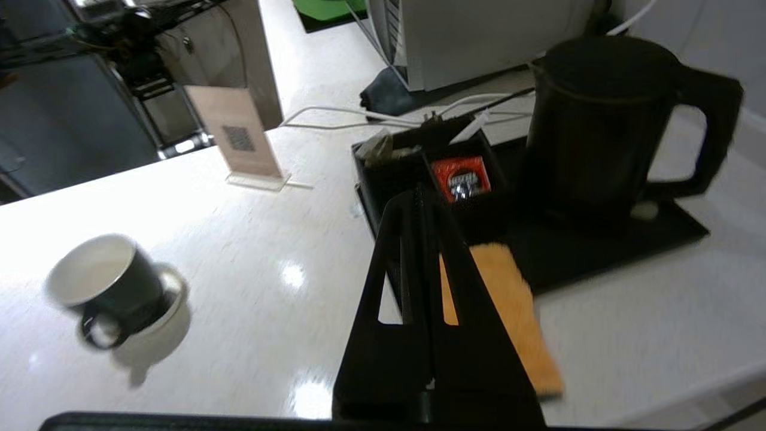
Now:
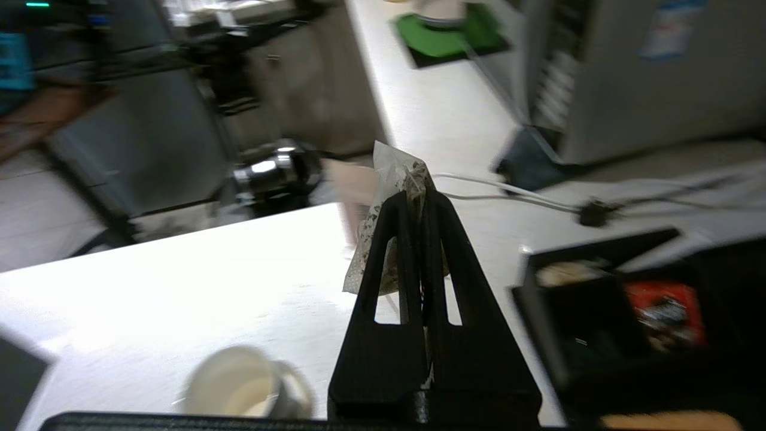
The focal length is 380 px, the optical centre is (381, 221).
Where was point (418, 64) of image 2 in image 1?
[307, 29]
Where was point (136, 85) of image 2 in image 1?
[44, 75]
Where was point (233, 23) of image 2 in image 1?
[137, 4]
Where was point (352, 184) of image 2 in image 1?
[213, 107]
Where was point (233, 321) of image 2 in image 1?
hidden
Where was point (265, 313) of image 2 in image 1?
[152, 233]
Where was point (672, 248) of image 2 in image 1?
[467, 129]
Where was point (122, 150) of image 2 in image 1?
[38, 144]
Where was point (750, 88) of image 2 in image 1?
[545, 14]
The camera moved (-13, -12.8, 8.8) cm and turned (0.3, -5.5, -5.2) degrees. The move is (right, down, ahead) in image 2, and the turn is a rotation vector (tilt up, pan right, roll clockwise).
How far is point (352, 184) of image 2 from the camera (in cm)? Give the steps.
Match in image 1: (213, 107)
Lens distortion: small
Without the rotation = (213, 107) rotated by (-0.3, 5.5, 5.2) degrees = (265, 101)
Disparity in x = 265 − 352 = -87 px
Pixels from centre = 265 − 381 = -116 px
Depth = (focal length × move right − pixels from centre × move ahead) / disparity = (380 × (-13) − (-116) × 8.8) / (-87) = (-4940 − (-1020.8)) / (-87) = -3919.2 / (-87) = 45.0 cm
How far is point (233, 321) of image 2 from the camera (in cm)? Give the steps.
Match in image 1: hidden, so can't triangulate
Estimated depth ≈ 49.3 cm
